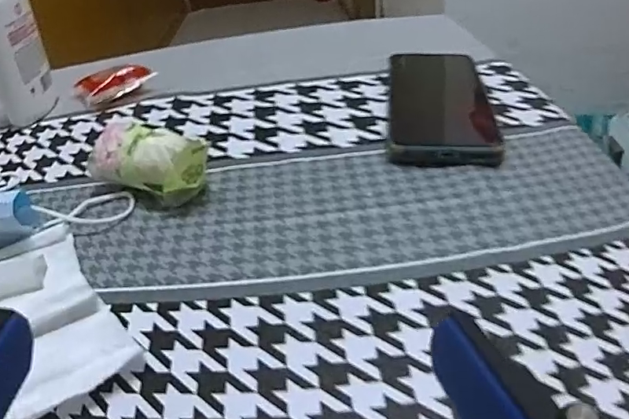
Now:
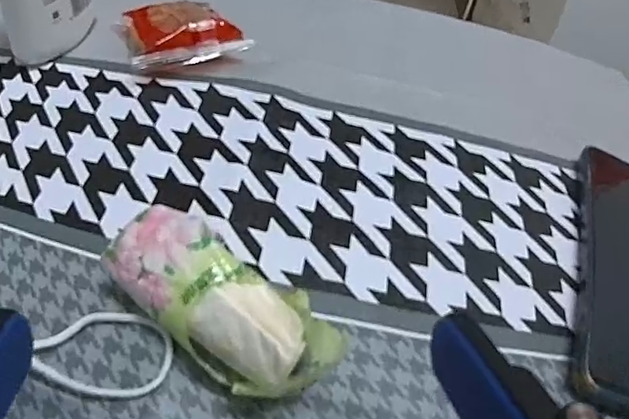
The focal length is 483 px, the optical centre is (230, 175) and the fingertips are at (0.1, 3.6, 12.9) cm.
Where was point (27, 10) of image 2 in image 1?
[14, 91]
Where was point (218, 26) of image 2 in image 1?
[134, 69]
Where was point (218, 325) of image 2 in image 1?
[147, 155]
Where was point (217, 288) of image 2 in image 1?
[143, 139]
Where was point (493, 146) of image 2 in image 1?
[323, 79]
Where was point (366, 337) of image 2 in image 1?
[244, 170]
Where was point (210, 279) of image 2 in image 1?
[139, 137]
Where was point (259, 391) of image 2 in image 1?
[175, 185]
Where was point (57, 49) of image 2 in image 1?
[38, 114]
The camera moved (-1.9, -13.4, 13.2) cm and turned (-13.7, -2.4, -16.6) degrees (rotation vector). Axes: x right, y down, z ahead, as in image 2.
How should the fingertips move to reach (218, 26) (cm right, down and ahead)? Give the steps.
Match in image 1: (134, 69)
Lens distortion: small
Without the rotation = (134, 69) rotated by (13.7, 2.4, 16.6) degrees = (202, -82)
Shift in y = -82 - 26 = -108 px
Pixels from centre = -82 - 175 = -257 px
Depth = (focal length · move down - pixels from centre · move ahead) / shift = (483 · (-13.4) - (-257) · 13.2) / (-108) = (-6472.2 - (-3392.4)) / (-108) = -3079.8 / (-108) = 28.5 cm
Right of the camera ≈ -0.7 cm
Down from the camera ≈ -9.1 cm
From the fingertips = (right, down, depth) - fingertips = (-0.7, -9.1, 28.5) - (0.1, 3.6, 12.9) = (-0.8, -12.7, 15.6) cm
If I closed now, would that point be between the fingertips? no
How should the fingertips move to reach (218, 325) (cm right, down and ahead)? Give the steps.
Match in image 1: (147, 155)
Lens distortion: small
Without the rotation = (147, 155) rotated by (13.7, 2.4, 16.6) degrees = (191, 17)
Shift in y = 17 - 325 = -308 px
Pixels from centre = 17 - 175 = -158 px
Depth = (focal length · move down - pixels from centre · move ahead) / shift = (483 · (-13.4) - (-158) · 13.2) / (-308) = (-6472.2 - (-2085.6)) / (-308) = -4386.6 / (-308) = 14.2 cm
Right of the camera ≈ -0.3 cm
Down from the camera ≈ 4.6 cm
From the fingertips = (right, down, depth) - fingertips = (-0.3, 4.6, 14.2) - (0.1, 3.6, 12.9) = (-0.4, 1.0, 1.3) cm
If I closed now, would that point be between the fingertips? maybe
